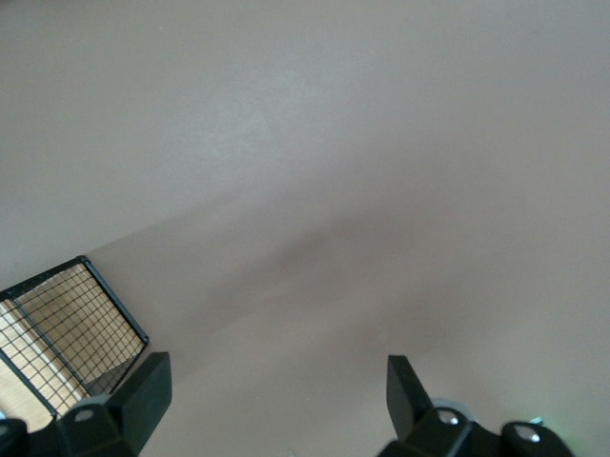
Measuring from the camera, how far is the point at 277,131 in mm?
497

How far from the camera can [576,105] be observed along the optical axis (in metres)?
0.517

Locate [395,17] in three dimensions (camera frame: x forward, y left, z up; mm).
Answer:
(479, -115, 279)

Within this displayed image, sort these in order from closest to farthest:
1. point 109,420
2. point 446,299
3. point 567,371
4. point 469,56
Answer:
point 109,420 < point 469,56 < point 446,299 < point 567,371

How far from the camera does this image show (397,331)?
565 millimetres

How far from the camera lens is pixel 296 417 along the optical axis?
583 millimetres

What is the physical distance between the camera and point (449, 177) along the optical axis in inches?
20.66

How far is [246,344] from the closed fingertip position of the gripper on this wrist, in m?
0.413

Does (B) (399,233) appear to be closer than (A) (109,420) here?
No

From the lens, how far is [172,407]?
56.5cm

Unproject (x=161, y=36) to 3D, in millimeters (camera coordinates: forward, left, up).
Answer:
(465, 186, 246)

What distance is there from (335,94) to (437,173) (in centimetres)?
18.1

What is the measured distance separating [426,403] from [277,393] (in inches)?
19.97

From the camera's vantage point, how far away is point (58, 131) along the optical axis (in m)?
0.478

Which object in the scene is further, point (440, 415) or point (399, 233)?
point (399, 233)

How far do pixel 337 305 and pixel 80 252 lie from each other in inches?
14.68

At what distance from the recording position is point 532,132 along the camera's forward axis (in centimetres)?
52.1

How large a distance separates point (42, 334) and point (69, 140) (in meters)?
0.250

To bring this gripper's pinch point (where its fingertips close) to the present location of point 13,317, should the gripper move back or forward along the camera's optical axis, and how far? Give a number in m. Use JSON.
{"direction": "forward", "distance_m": 0.202}

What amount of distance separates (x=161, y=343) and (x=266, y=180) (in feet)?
0.945

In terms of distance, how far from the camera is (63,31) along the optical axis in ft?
1.498

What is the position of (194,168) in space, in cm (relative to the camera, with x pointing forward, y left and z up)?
(49.9, 15.2, 8.3)

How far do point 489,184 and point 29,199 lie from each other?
0.640m

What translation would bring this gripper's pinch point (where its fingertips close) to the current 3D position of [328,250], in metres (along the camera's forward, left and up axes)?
(0.369, -0.041, 0.030)

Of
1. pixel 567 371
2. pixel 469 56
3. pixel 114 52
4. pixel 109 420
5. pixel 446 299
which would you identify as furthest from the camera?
pixel 567 371

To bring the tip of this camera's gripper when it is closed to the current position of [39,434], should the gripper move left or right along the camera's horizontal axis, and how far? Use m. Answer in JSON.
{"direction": "left", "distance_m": 0.065}

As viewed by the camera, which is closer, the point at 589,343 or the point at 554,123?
the point at 554,123
